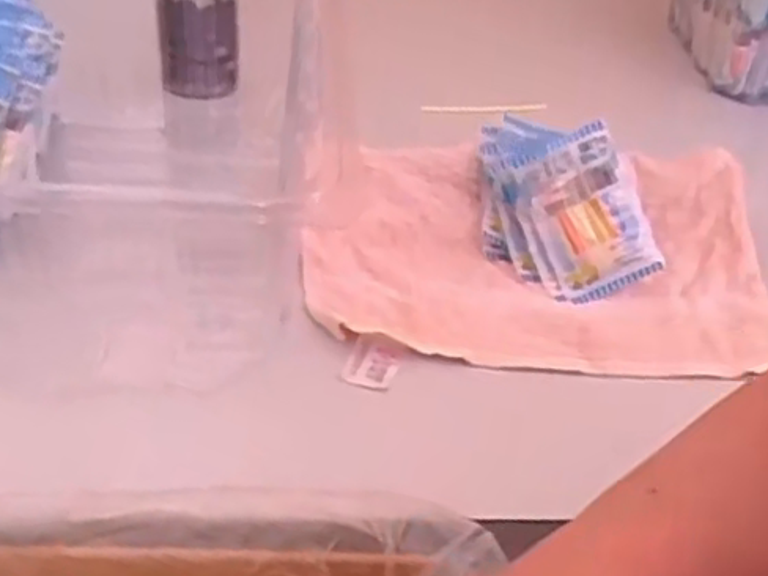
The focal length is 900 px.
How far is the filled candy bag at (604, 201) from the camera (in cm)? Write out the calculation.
Edge pixels: (568, 134), (621, 290)
Actual span ≈ 10.7 cm
Span in the image = √((621 - 568)² + (290 - 134)²) = 165 px
Depth = focal length × actual span / span in the image = 900 × 10.7 / 165 = 58.4 cm
